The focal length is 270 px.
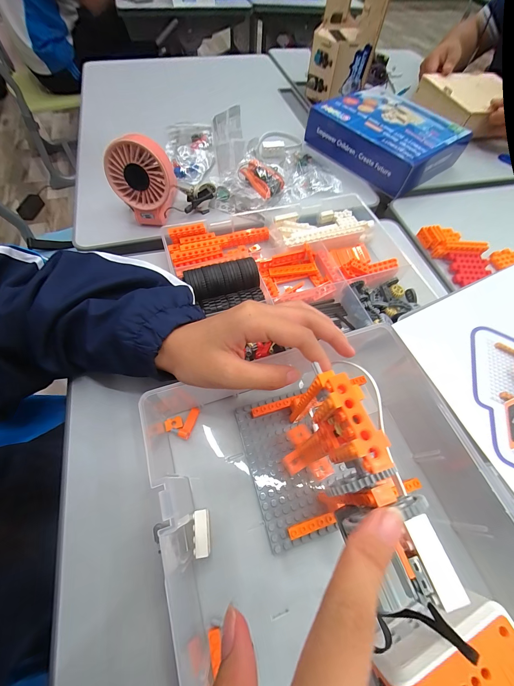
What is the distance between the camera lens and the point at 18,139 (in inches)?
44.97

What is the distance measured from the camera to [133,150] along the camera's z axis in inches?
11.93

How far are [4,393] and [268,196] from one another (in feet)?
1.355

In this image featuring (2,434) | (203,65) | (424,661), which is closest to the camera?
(424,661)

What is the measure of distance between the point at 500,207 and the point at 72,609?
32.65 inches

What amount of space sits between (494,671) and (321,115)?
68.3 centimetres

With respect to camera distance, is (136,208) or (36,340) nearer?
(36,340)

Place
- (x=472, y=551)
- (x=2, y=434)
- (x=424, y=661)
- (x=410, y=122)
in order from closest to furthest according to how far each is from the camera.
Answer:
(x=424, y=661)
(x=472, y=551)
(x=2, y=434)
(x=410, y=122)

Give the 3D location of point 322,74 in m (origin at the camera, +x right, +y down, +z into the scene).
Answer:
(0.150, -0.617, 0.615)

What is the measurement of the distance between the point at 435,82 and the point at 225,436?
2.764 feet

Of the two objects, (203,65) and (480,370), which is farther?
(203,65)

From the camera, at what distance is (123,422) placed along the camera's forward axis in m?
0.267

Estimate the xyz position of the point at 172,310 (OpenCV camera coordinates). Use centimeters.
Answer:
(-7.4, -2.8, 23.4)

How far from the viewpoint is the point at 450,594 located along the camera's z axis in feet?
0.464

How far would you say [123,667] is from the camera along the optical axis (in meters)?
0.184

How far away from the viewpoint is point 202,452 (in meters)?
0.257

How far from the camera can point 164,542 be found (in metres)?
0.210

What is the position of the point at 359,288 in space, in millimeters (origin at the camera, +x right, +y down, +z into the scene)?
(132, -69, 343)

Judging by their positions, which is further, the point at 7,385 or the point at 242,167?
the point at 242,167

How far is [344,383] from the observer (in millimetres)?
138

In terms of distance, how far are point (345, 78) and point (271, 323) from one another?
72.4 centimetres

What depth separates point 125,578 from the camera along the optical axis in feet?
0.701

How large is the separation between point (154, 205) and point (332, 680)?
16.58 inches
